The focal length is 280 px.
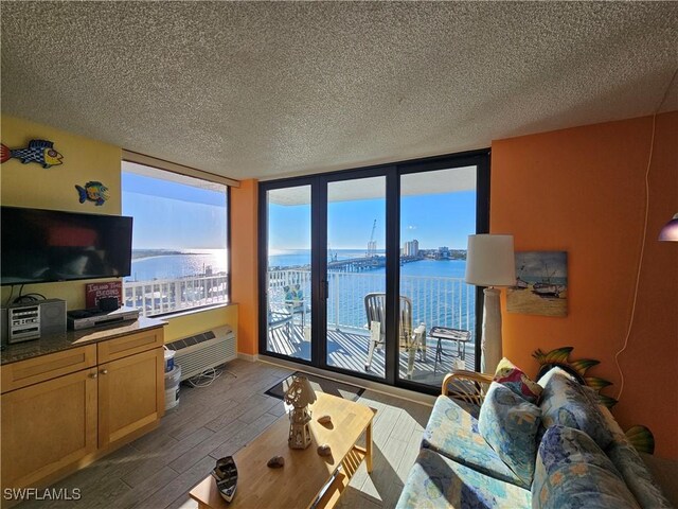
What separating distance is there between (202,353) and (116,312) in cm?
112

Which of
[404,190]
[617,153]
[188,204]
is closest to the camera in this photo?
[617,153]

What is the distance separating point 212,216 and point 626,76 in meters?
3.95

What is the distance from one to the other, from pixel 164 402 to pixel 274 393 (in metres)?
0.96

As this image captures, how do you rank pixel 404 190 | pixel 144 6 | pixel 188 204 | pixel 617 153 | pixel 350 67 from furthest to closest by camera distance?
pixel 188 204 → pixel 404 190 → pixel 617 153 → pixel 350 67 → pixel 144 6

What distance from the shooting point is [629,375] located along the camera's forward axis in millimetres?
1914

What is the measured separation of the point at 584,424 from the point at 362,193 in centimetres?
254

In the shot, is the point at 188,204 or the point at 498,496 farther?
the point at 188,204

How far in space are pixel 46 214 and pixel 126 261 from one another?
0.61m

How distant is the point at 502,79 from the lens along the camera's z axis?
1.49 metres

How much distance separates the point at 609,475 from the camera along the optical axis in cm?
89

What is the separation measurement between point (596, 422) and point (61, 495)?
2.88 meters

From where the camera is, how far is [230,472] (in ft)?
4.17

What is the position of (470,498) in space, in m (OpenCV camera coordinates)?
(0.57, 1.06, 1.20)

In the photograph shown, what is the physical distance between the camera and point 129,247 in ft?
7.95

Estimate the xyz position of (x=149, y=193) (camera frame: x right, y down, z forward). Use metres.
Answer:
(-2.12, -0.68, 3.12)

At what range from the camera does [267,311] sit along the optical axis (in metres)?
3.75

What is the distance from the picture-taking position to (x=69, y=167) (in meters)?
2.24

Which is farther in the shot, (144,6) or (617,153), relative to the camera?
(617,153)

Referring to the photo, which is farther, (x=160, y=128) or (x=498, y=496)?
(x=160, y=128)

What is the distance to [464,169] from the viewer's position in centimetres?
263

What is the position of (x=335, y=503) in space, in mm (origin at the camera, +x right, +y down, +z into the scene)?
(-21, 1387, 1549)

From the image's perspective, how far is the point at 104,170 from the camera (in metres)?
2.44
